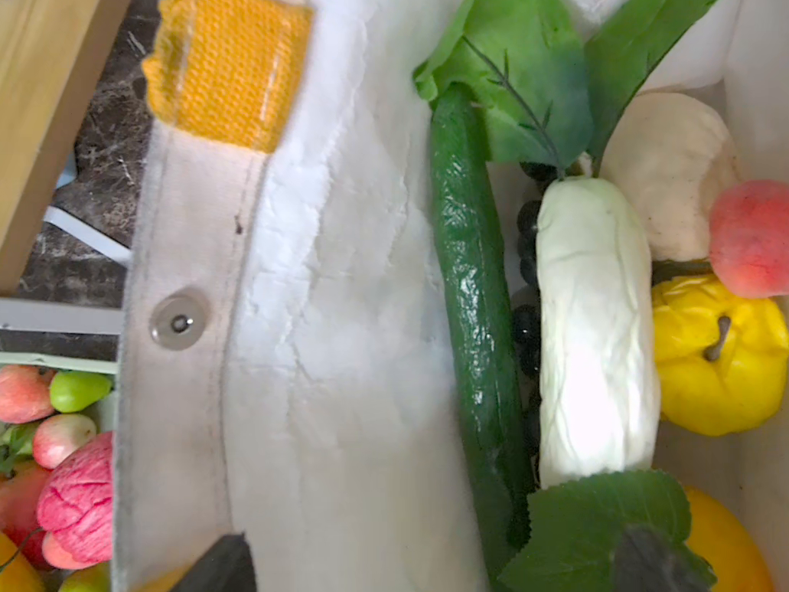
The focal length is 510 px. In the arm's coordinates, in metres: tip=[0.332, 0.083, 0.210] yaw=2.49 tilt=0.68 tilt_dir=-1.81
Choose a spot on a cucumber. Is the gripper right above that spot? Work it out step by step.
Cucumber: pixel (469, 233)
Spot straight below the gripper: (525, 437)
Gap right in the picture ≈ -0.015 m
Gap up in the picture ≈ 0.076 m
Picture right, in the arm's axes = (cos(yaw), sin(yaw)) = (cos(2.49), sin(2.49)) = (-0.795, 0.606)
Picture up, in the arm's axes = (-sin(yaw), cos(yaw)) = (-0.606, -0.795)
Move = gap right × picture right + gap up × picture up = -0.015 × (-0.795, 0.606) + 0.076 × (-0.606, -0.795) = (-0.034, -0.070) m
Target = tip + move = (0.332, 0.083) + (-0.034, -0.070) = (0.298, 0.013) m
Distance to move = √((-0.034)² + (-0.070)²) = 0.078 m
Lined up (within 0.02 m)? 0.078 ≥ 0.02, so no
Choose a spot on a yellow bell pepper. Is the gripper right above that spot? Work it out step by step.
Yellow bell pepper: pixel (724, 341)
Spot straight below the gripper: (525, 437)
Gap right in the picture ≈ 0.079 m
Gap up in the picture ≈ 0.036 m
Picture right, in the arm's axes = (cos(yaw), sin(yaw)) = (cos(2.49), sin(2.49)) = (-0.795, 0.606)
Picture up, in the arm's axes = (-sin(yaw), cos(yaw)) = (-0.606, -0.795)
Move = gap right × picture right + gap up × picture up = 0.079 × (-0.795, 0.606) + 0.036 × (-0.606, -0.795) = (-0.085, 0.019) m
Target = tip + move = (0.332, 0.083) + (-0.085, 0.019) = (0.247, 0.102) m
Distance to move = √((-0.085)² + 0.019²) = 0.087 m
Lined up (within 0.02 m)? 0.087 ≥ 0.02, so no
